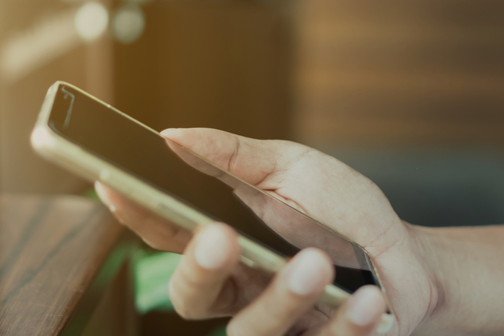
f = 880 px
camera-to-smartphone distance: 29 cm
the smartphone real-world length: 14 cm
